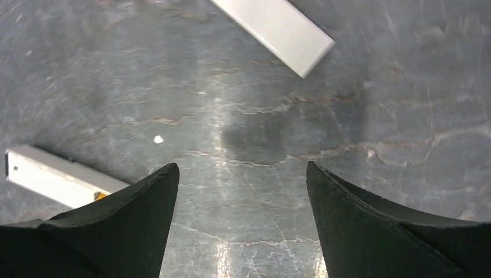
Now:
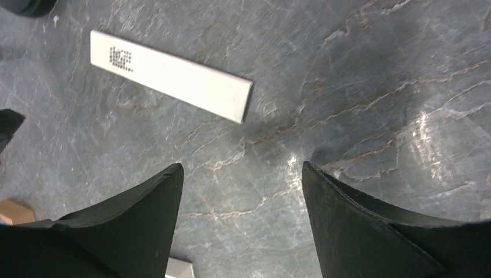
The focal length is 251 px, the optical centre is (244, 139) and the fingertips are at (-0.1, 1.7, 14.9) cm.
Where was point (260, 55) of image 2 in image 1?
[353, 17]
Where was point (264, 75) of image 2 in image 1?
[348, 39]
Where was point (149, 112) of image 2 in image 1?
[189, 24]
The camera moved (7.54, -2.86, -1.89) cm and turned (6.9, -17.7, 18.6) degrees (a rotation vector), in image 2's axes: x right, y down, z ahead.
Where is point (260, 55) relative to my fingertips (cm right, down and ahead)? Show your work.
Match in image 1: (353, 17)
Lens distortion: small
Without the rotation = (353, 17) rotated by (-6.9, 17.7, -18.6) degrees = (401, -9)
Parallax in x = 401 - 260 = 141 px
Pixels from centre = 401 - 244 = 157 px
Depth = (focal length * move right - pixels from centre * move ahead) / parallax = (251 * 7.54 - 157 * (-1.89)) / 141 = (1892.54 - (-296.73)) / 141 = 2189.27 / 141 = 15.5 cm
Right of the camera = (x - centre x) * depth / focal length = (260 - 244) * 15.5 / 251 = 1.0 cm
Down from the camera = (y - centre y) * depth / focal length = (55 - 139) * 15.5 / 251 = -5.2 cm
Offset = (right, down, depth) - fingertips = (1.0, -5.2, 15.5) - (-0.1, 1.7, 14.9) = (1.1, -6.9, 0.6) cm
Is that point where the fingertips would close? no
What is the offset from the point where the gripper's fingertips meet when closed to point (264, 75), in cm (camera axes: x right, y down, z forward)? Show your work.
Match in image 1: (348, 39)
Lens distortion: small
Without the rotation = (348, 39) rotated by (-6.9, 17.7, -18.6) degrees = (404, 14)
Parallax in x = 404 - 264 = 140 px
Pixels from centre = 404 - 244 = 160 px
Depth = (focal length * move right - pixels from centre * move ahead) / parallax = (251 * 7.54 - 160 * (-1.89)) / 140 = (1892.54 - (-302.4)) / 140 = 2194.94 / 140 = 15.7 cm
Right of the camera = (x - centre x) * depth / focal length = (264 - 244) * 15.7 / 251 = 1.3 cm
Down from the camera = (y - centre y) * depth / focal length = (75 - 139) * 15.7 / 251 = -4.0 cm
Offset = (right, down, depth) - fingertips = (1.3, -4.0, 15.7) - (-0.1, 1.7, 14.9) = (1.4, -5.7, 0.8) cm
Is that point where the fingertips would close? no
